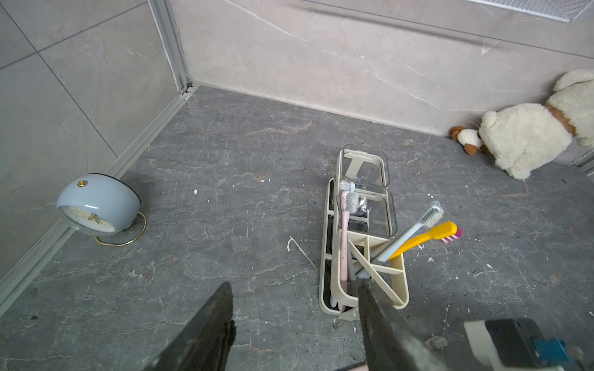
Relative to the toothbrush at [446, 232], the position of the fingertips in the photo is lower.
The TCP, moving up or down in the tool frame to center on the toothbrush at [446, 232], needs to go 45 millimetres down.
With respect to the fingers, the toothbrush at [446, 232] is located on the right.
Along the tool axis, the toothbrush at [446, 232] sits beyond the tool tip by 91 millimetres.
